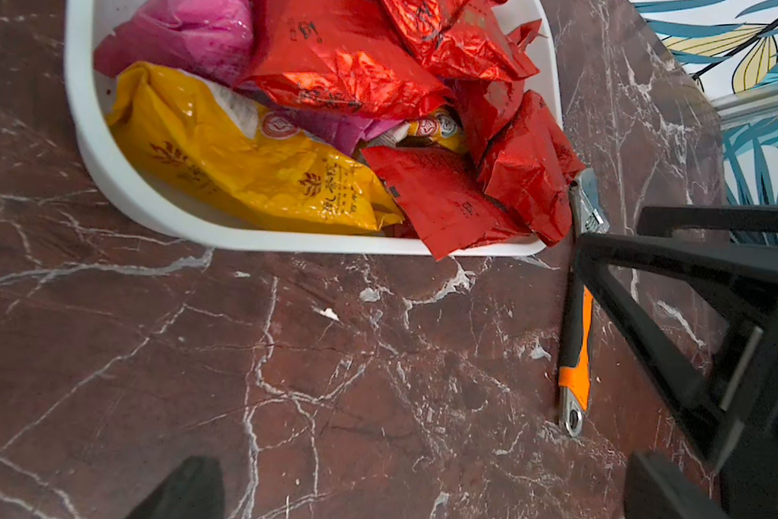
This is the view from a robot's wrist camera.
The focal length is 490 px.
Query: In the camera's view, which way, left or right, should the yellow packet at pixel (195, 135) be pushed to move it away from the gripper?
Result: Left.
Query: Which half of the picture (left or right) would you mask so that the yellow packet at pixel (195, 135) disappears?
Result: Left.
